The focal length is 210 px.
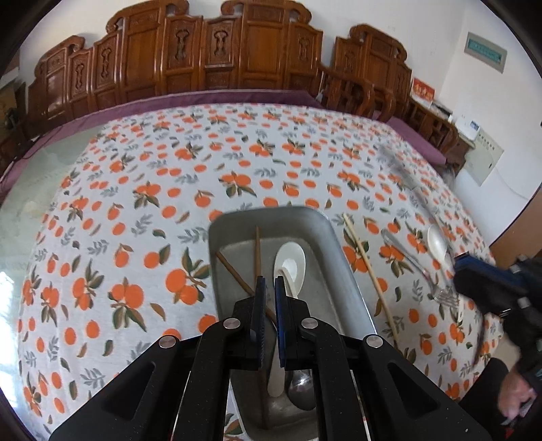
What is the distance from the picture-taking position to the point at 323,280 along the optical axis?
22.7 cm

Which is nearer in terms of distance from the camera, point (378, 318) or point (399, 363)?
point (399, 363)

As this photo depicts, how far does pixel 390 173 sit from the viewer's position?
16.07 inches

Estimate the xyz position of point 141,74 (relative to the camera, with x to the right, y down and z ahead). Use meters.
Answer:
(-0.733, -0.886, 0.754)

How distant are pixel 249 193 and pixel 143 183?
0.177 metres

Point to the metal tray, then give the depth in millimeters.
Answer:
(339,258), 196 millimeters

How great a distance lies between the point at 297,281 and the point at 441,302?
0.790ft

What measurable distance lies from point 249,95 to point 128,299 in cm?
105.1

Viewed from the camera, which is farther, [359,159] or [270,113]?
[270,113]

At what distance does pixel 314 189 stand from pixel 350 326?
0.215 metres

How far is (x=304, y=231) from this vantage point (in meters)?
0.243

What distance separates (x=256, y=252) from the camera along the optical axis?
234 mm

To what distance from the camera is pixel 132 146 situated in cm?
34.6

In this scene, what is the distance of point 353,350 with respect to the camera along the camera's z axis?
2.67 inches

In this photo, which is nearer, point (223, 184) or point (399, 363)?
point (399, 363)

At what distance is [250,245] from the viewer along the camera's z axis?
0.787 ft

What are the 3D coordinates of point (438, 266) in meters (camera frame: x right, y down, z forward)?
(0.286, 0.061, 0.266)

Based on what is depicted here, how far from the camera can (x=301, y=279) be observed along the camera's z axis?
21.0 centimetres
